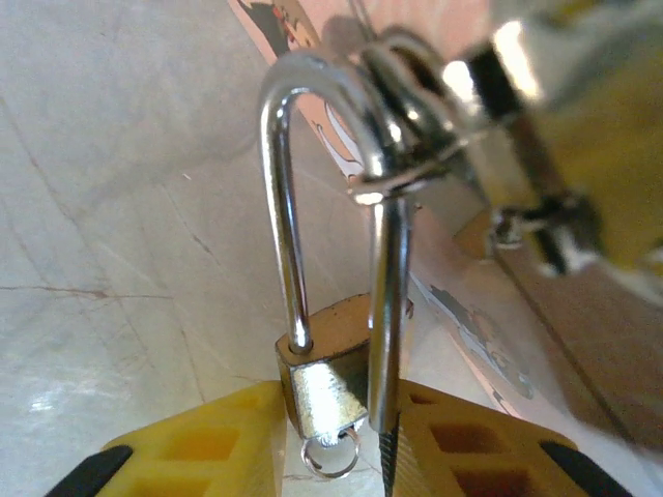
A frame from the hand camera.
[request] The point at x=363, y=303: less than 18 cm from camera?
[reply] yes
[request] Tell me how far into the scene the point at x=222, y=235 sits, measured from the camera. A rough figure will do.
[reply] approx. 9 cm
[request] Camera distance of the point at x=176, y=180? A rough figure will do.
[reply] approx. 8 cm
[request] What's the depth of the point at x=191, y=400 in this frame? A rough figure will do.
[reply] approx. 9 cm
